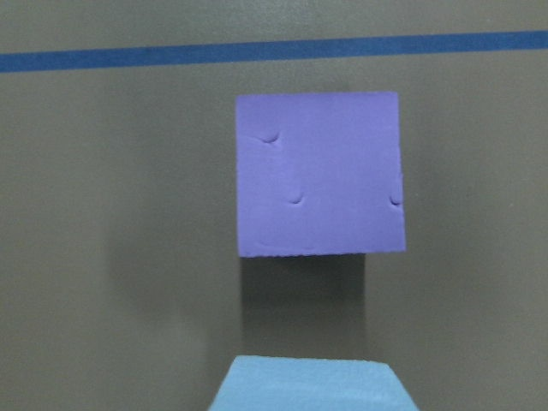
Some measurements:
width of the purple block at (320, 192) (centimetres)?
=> about 6.0 centimetres
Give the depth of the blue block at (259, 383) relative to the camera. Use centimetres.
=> about 12.5 centimetres
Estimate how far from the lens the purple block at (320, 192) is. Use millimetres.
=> about 144 millimetres
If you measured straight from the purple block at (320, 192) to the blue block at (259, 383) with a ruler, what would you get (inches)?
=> about 2.7 inches
